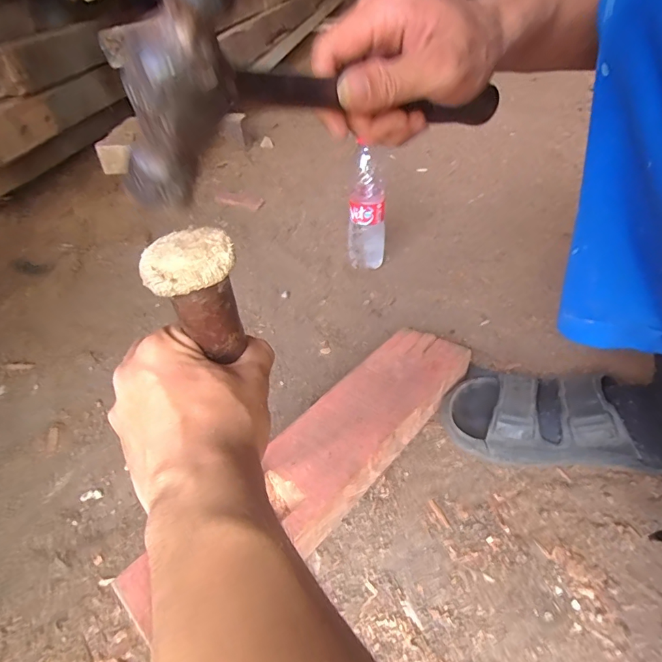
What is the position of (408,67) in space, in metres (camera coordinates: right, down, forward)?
(0.042, -0.141, 0.231)

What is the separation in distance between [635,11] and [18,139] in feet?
3.03

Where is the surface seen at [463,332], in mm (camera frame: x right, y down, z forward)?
(195, 3, 634)

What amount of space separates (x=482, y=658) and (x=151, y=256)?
1.249 feet

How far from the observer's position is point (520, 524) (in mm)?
420

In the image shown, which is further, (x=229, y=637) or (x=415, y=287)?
(x=415, y=287)

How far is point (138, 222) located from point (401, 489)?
2.427ft

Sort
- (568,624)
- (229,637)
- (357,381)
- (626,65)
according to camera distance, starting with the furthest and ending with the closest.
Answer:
(357,381) > (568,624) > (626,65) > (229,637)

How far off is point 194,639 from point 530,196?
1.07 m

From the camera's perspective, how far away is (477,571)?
38.5 centimetres

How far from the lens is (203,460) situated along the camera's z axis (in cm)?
18.2

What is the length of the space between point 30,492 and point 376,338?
0.46 m

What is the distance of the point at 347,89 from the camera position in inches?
8.59

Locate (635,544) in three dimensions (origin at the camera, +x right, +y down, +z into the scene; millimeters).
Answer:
(280, 196, 397)

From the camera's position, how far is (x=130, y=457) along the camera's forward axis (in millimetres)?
215

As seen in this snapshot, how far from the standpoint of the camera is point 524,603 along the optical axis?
1.201 ft

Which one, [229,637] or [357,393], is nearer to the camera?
[229,637]

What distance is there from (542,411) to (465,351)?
0.361 feet

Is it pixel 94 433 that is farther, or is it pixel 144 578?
pixel 94 433

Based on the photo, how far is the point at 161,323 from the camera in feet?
2.27

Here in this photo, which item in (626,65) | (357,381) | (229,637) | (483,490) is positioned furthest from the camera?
(357,381)

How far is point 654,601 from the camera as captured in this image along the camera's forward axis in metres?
0.36

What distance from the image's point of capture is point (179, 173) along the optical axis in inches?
7.27
